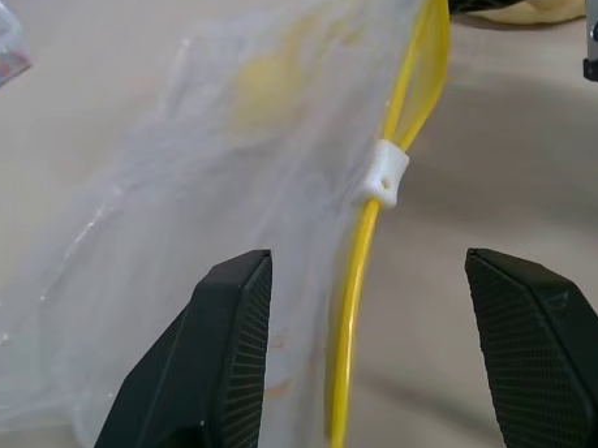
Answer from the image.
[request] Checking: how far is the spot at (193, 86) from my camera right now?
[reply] 25.7 cm
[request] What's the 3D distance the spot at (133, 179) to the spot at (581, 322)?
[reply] 19.2 cm
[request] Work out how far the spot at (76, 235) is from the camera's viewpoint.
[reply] 20.7 cm
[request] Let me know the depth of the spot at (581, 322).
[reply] 6.8 cm
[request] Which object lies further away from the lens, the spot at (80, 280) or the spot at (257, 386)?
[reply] the spot at (80, 280)
